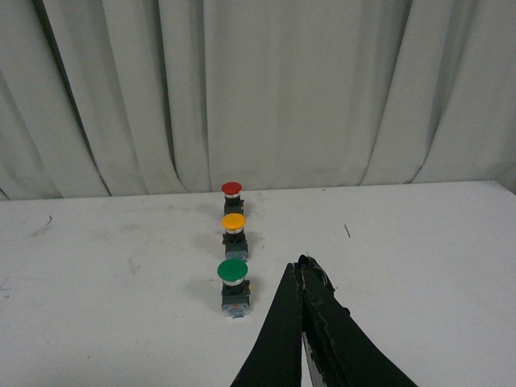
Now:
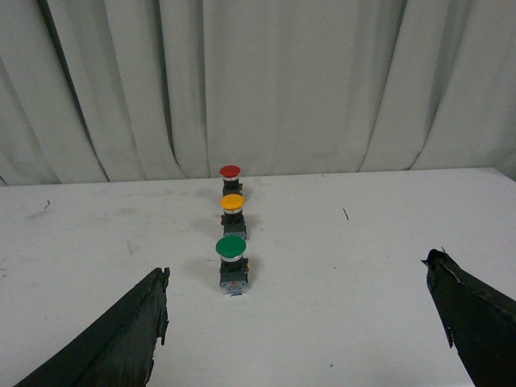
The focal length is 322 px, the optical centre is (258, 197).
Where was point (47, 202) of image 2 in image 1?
[50, 218]
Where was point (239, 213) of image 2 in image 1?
[241, 232]
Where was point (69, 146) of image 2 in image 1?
[71, 162]
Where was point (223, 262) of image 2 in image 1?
[225, 285]
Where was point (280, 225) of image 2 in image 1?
[282, 242]
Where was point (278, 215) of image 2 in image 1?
[279, 232]
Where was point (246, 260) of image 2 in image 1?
[248, 282]
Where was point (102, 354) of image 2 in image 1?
on the gripper
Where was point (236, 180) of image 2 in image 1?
[237, 197]
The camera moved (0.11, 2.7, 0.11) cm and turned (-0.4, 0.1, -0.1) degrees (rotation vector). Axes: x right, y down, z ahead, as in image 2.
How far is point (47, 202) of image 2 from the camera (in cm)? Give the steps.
Same point in image 1: (50, 218)
Lens distortion: small
Corrected for the turn = (50, 218) rotated by (0.4, -0.1, 0.1) degrees = (49, 215)
Disparity in y = 215 − 202 = 13 px
Pixels from centre = 215 − 197 = 18 px
Depth = (focal length × move down − pixels from centre × move ahead) ÷ disparity = (322 × 2.7 − 18 × 0.11) ÷ 13 = (869.4 − 1.98) ÷ 13 = 867.42 ÷ 13 = 66.7 cm
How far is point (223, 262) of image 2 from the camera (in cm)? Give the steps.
Same point in image 1: (225, 285)
Lens distortion: small
Corrected for the turn = (225, 285) rotated by (0.4, -0.1, 0.1) degrees = (224, 283)
Disparity in y = 283 − 262 = 21 px
Pixels from centre = 283 − 197 = 86 px
Depth = (focal length × move down − pixels from centre × move ahead) ÷ disparity = (322 × 2.7 − 86 × 0.11) ÷ 21 = (869.4 − 9.46) ÷ 21 = 859.94 ÷ 21 = 40.9 cm
